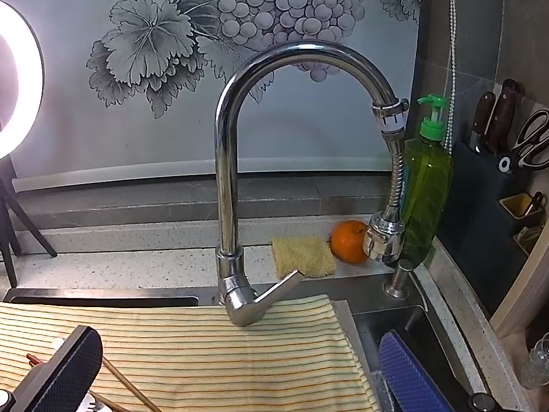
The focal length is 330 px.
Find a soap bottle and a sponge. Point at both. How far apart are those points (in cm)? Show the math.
Soap bottle: pixel (426, 158), depth ≈ 40.0 cm
Sponge: pixel (307, 254), depth ≈ 51.5 cm
Gap in the image plane ≈ 20.6 cm
Depth gap = 51.5 − 40.0 = 11.5 cm
Total distance = √(gap in the image plane² + depth gap²) = √(20.6² + 11.5²) = 23.6 cm
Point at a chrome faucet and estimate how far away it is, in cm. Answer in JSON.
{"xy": [245, 305], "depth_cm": 37.8}
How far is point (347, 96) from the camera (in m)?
0.493
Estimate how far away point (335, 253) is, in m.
0.522
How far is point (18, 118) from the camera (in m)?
0.355
